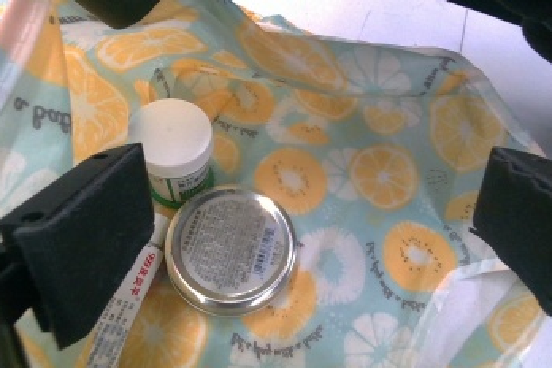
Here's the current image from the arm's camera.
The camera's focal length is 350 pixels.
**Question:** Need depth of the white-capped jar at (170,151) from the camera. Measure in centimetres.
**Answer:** Approx. 17.2 centimetres

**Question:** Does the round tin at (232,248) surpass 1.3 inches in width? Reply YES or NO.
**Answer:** YES

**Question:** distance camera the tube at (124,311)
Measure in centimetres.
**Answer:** Approx. 16.9 centimetres

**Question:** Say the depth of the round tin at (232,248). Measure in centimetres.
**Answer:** Approx. 18.1 centimetres

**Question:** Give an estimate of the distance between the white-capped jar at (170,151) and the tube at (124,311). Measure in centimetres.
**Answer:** Approx. 8.2 centimetres

